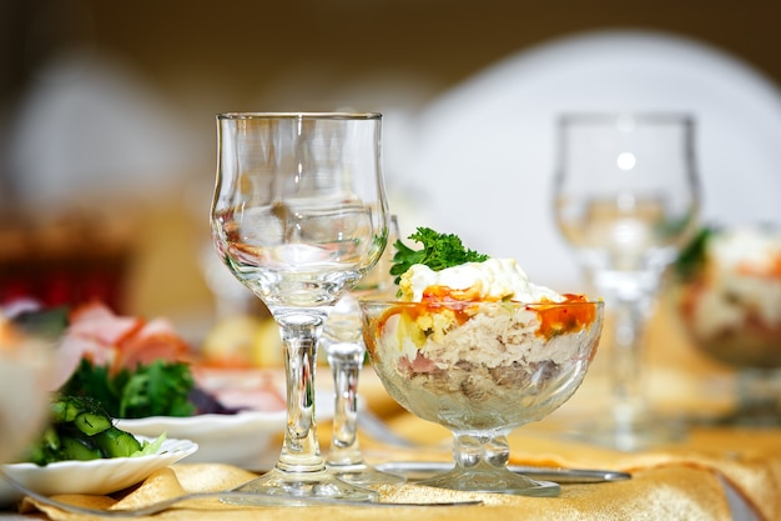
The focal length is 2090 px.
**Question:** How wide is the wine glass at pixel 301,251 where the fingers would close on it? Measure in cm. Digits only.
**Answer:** 6.9

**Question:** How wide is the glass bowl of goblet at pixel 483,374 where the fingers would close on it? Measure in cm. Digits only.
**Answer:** 8.8

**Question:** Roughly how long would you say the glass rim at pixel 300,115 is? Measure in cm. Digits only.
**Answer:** 6.8

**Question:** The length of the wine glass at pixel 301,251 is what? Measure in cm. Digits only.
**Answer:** 15.9

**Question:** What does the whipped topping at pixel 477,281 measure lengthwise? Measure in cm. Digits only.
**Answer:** 6.9

